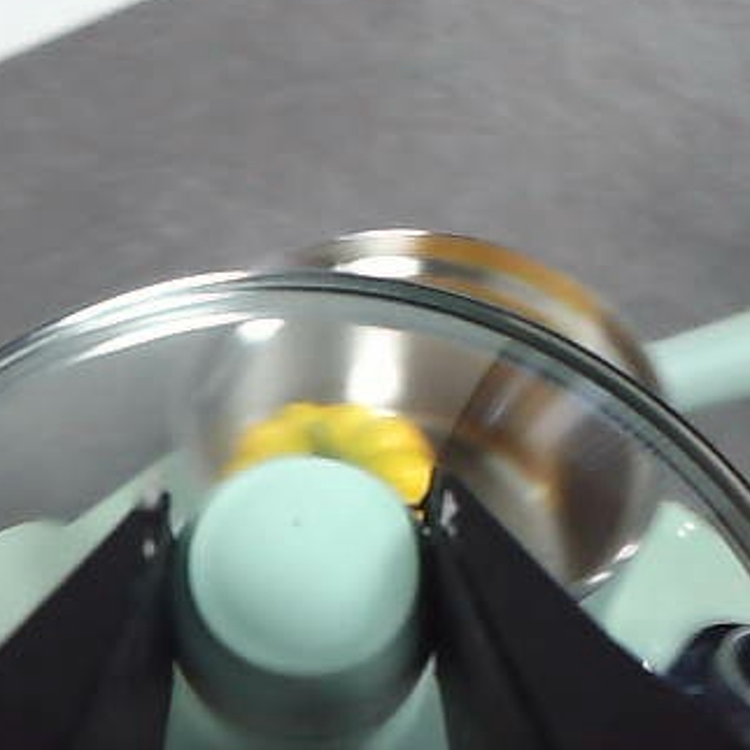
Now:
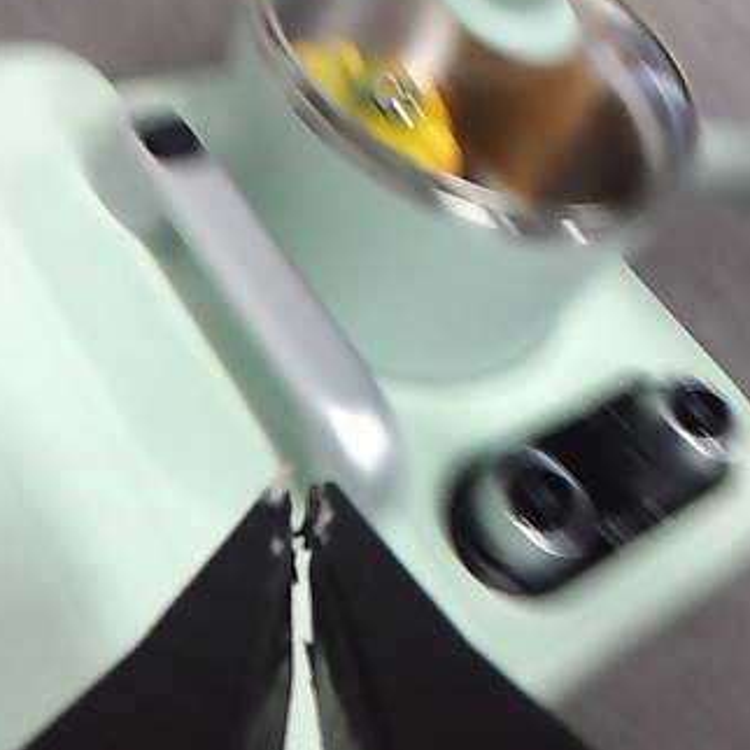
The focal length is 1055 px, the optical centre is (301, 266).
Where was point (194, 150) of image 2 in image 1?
hidden
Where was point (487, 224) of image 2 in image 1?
hidden
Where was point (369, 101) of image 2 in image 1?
hidden
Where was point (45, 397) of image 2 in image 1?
out of view
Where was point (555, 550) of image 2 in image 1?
out of view
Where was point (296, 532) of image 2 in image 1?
on the gripper
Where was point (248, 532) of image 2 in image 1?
on the gripper
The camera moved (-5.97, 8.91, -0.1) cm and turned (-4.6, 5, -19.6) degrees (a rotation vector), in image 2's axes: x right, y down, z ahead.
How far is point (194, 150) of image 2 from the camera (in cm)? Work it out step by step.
In image 1: hidden, so can't triangulate
Depth ≈ 31.1 cm
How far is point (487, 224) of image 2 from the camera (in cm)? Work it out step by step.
In image 1: hidden, so can't triangulate
Depth ≈ 30.6 cm
